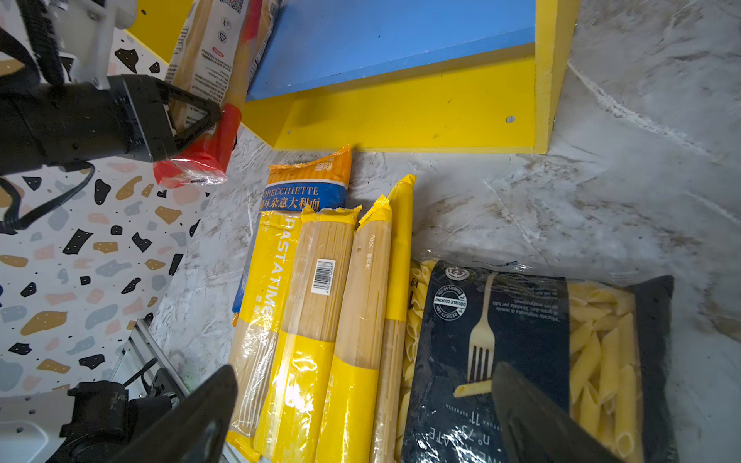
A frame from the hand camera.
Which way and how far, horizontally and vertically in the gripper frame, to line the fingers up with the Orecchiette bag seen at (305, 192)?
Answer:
left 8.5 centimetres, down 4.3 centimetres
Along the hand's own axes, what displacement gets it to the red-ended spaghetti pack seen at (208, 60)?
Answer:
left 17.2 centimetres, up 11.5 centimetres, forward 28.2 centimetres
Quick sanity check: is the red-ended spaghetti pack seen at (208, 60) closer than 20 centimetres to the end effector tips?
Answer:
no
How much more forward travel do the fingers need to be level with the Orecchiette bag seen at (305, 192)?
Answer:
31.3 centimetres
